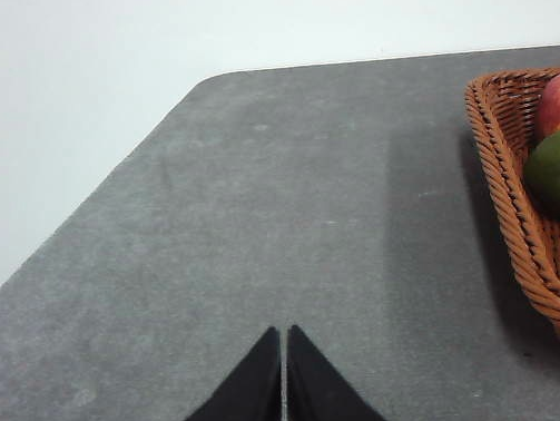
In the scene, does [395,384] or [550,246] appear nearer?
[395,384]

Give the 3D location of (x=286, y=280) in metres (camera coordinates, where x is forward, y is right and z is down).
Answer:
(0.329, 0.004, 0.046)

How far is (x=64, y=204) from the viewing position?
896 mm

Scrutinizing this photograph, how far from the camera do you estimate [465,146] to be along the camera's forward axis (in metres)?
0.450

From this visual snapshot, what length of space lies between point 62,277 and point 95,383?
0.375 feet

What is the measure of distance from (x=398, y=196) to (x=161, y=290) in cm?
19.3

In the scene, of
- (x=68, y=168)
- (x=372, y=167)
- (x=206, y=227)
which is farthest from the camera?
(x=68, y=168)

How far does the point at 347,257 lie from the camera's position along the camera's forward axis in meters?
0.340

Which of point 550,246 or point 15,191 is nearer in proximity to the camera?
point 550,246

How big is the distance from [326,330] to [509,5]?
0.551 m

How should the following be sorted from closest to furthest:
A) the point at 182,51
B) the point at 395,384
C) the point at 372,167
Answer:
the point at 395,384
the point at 372,167
the point at 182,51

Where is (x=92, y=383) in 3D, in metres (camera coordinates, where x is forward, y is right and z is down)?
(0.277, -0.102, 0.095)

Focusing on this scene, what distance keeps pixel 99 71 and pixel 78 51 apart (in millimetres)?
40

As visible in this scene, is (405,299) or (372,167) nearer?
(405,299)

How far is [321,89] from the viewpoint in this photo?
0.645 metres

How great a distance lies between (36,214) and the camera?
0.912 m

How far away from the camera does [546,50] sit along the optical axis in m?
0.646

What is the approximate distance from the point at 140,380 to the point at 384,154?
0.951ft

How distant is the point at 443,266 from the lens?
1.043 ft

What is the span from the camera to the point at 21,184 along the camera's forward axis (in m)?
0.886

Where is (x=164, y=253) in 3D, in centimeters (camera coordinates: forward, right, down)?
(37.5, -8.6, 3.2)

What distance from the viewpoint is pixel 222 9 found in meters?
0.709

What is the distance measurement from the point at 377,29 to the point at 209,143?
0.305 m
